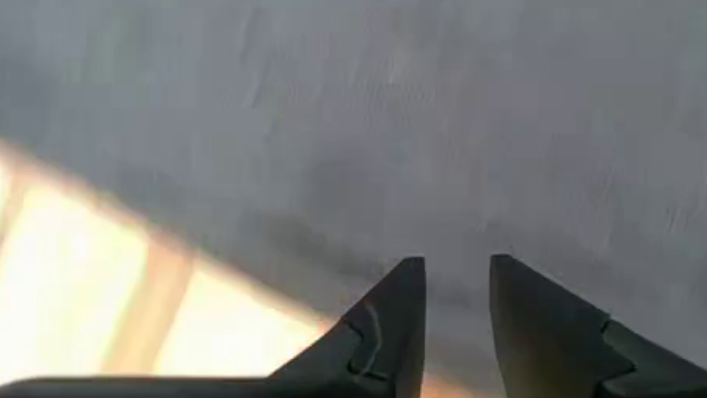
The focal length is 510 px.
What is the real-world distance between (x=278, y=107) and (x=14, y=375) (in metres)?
0.122

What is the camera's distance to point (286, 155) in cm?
16.8

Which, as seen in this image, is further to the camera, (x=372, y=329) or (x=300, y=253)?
(x=300, y=253)

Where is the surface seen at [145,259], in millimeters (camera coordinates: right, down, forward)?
(-67, 20, 174)

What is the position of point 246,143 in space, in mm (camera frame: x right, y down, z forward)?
(-34, -18, 172)

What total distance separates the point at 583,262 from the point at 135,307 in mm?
141

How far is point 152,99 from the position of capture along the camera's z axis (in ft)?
0.605

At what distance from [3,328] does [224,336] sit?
0.252 ft

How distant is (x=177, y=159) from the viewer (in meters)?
0.178

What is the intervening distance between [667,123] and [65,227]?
19.6 cm

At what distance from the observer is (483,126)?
15.3 centimetres

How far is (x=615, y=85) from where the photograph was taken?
145 millimetres

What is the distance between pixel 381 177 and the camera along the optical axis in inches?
6.26

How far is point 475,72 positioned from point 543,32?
0.082ft

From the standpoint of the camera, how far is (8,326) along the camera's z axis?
0.182m

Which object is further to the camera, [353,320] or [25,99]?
[25,99]

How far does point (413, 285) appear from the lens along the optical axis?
87mm

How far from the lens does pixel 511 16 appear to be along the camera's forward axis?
0.513 ft

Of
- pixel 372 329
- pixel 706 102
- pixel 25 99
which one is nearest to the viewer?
pixel 372 329

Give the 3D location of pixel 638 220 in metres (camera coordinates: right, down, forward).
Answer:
(0.083, 0.006, 0.139)

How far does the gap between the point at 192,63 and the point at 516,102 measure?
11.1 centimetres

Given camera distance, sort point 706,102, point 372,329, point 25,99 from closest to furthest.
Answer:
point 372,329 < point 706,102 < point 25,99
